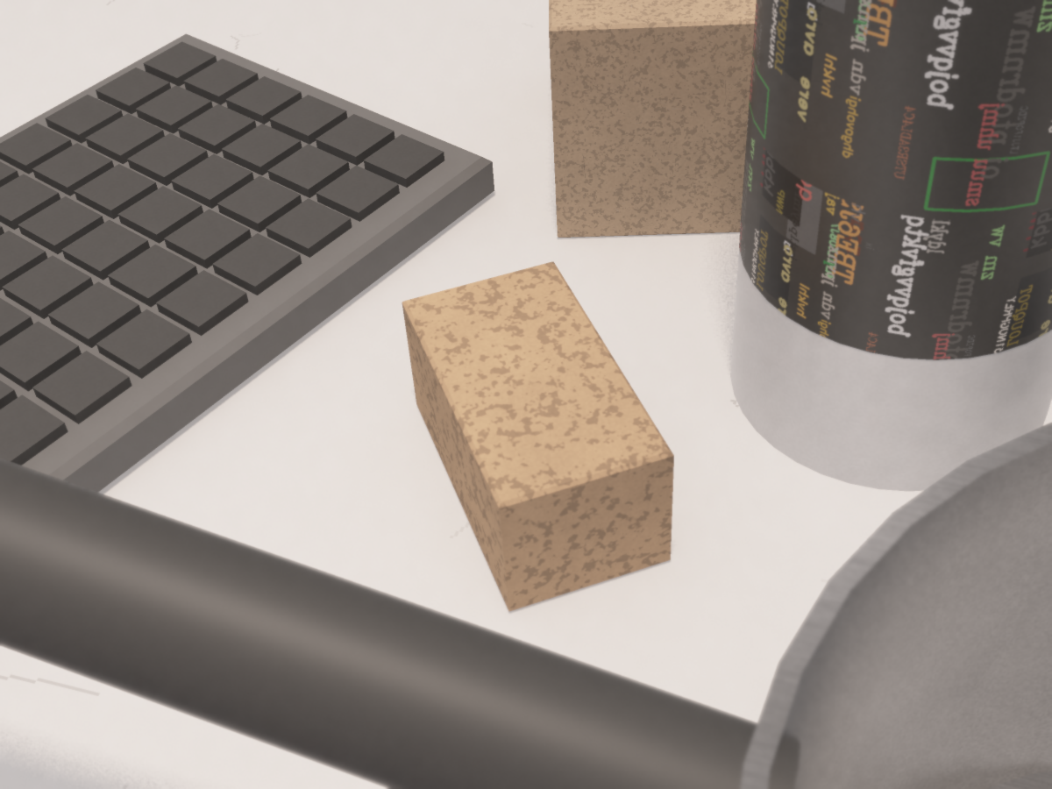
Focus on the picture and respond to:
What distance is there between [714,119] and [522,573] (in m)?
0.139

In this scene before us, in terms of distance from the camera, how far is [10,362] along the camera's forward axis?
0.334 metres

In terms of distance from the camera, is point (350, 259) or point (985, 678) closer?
point (985, 678)

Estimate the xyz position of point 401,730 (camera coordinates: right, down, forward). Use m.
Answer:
(-0.014, 0.039, 0.160)

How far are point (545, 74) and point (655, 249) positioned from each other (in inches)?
3.90

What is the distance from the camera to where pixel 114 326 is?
34.4cm

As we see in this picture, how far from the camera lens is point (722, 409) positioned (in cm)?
33.4

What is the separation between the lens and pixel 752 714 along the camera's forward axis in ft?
0.894

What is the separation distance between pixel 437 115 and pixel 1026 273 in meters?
0.216

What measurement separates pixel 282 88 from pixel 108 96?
54 millimetres

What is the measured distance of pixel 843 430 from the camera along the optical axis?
0.305m

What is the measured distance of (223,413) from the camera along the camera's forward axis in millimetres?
342

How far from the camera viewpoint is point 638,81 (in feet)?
1.154

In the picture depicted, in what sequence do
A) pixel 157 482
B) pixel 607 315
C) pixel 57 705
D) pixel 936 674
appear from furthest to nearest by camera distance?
pixel 607 315
pixel 157 482
pixel 57 705
pixel 936 674

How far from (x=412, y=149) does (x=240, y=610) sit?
0.811ft

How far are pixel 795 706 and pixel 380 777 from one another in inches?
1.99

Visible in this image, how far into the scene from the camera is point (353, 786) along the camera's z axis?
26.5cm

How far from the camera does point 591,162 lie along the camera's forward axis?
0.369 meters

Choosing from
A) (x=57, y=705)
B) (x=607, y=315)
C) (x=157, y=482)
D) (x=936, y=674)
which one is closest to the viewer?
(x=936, y=674)

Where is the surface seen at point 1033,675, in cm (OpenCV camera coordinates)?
(8.5, 4.7, 23.3)

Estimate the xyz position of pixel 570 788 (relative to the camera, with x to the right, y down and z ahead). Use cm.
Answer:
(0.5, 4.5, 15.7)

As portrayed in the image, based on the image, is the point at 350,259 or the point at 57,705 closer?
the point at 57,705
